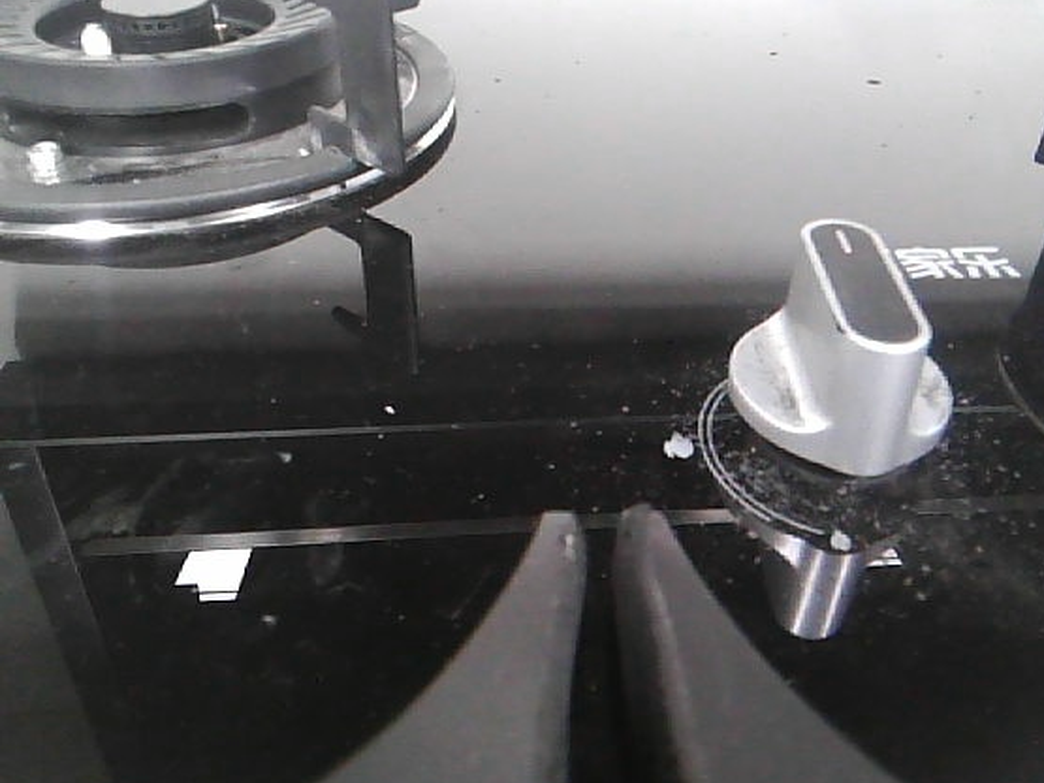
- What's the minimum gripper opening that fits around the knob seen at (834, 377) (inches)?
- It measures about 1.6 in.
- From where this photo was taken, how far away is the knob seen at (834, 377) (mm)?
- The depth is 171 mm.
